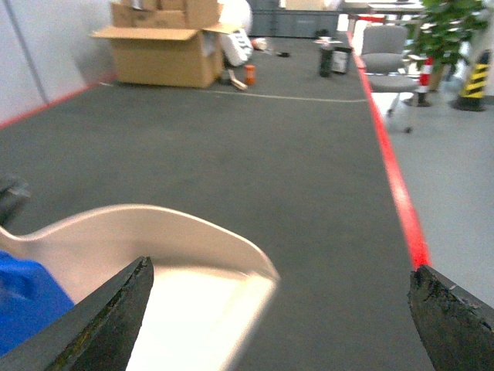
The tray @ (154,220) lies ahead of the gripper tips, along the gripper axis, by 14.0 cm.
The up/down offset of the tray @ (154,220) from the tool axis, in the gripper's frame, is 8.4 cm down.
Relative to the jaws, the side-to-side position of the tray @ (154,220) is 9.4 cm left.
